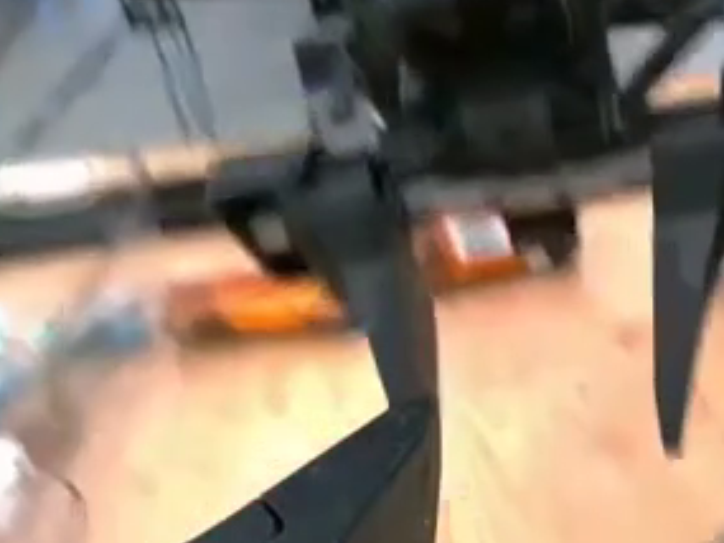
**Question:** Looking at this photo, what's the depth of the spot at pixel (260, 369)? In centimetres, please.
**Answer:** 49.3 cm.

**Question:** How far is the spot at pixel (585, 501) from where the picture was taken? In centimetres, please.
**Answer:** 35.9 cm.

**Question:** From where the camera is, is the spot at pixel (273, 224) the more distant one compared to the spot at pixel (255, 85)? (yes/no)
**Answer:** No.

